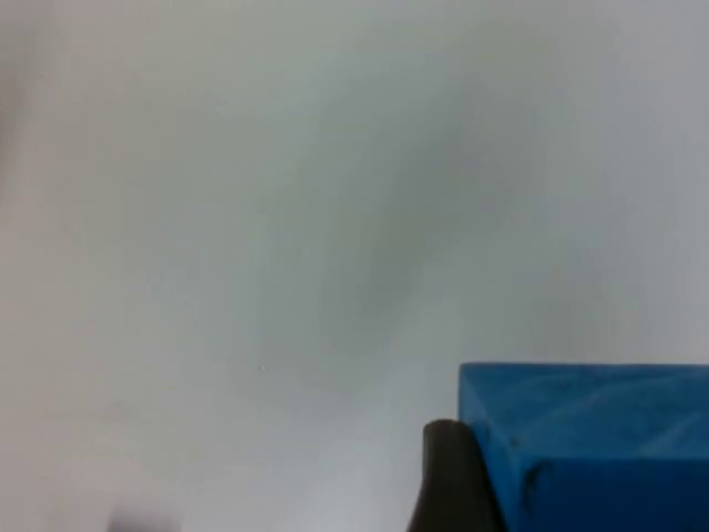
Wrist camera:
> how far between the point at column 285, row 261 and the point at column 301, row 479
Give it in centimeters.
Roughly 9.0 centimeters in a straight line.
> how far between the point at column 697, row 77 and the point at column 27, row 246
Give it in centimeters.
Roughly 29.2 centimeters in a straight line.
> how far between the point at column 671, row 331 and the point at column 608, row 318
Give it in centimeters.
Roughly 2.6 centimeters in a straight line.
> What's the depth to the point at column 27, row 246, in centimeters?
I'd say 28.4 centimeters.
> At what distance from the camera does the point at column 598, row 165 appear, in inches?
That's 11.3 inches.
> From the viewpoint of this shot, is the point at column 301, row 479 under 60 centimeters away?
yep
